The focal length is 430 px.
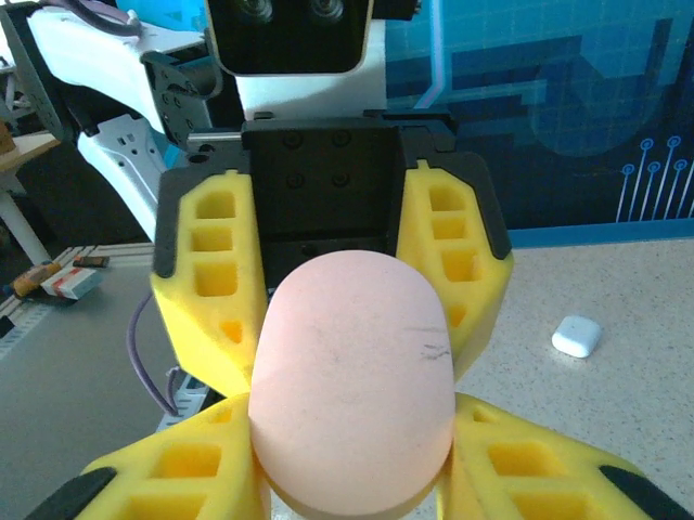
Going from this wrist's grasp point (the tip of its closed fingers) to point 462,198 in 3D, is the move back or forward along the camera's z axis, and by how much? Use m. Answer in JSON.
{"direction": "forward", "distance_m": 0.032}

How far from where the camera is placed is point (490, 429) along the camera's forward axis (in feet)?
0.242

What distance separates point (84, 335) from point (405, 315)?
28.98 inches

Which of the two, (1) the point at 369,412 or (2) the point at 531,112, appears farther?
(2) the point at 531,112

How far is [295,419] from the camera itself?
2.95 inches

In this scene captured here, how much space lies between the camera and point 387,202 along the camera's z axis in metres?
0.157

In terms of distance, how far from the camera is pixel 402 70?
62.7 cm

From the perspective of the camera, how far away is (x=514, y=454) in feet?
0.231

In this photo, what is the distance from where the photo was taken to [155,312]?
0.697 metres

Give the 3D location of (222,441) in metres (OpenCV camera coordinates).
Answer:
(-0.021, 0.030, 0.072)

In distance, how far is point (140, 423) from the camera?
521 mm

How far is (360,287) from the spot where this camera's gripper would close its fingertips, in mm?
30

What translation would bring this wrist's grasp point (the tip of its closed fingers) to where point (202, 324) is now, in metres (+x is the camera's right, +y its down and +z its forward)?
(-0.036, -0.021, 0.006)

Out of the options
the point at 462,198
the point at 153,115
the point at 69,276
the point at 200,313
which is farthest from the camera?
the point at 69,276

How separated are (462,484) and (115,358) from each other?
2.208 feet

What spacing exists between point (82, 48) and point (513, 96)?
552 millimetres

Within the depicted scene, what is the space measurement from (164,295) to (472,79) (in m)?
0.633

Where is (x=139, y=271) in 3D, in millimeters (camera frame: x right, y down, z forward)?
(-403, 14, 814)

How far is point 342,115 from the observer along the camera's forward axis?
0.156m

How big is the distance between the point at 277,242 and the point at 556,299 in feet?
1.728

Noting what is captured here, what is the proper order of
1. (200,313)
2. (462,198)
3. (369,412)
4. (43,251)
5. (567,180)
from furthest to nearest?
(43,251)
(567,180)
(462,198)
(200,313)
(369,412)

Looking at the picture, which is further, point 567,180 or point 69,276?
point 69,276

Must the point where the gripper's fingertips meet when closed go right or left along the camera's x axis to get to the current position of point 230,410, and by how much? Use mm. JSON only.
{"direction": "left", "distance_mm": 25}

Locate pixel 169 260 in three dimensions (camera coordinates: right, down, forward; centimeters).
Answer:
(-4.6, -0.1, 10.8)

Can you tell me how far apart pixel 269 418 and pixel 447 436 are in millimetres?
32

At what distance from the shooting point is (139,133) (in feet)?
1.391

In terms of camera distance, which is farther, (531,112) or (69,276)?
(69,276)
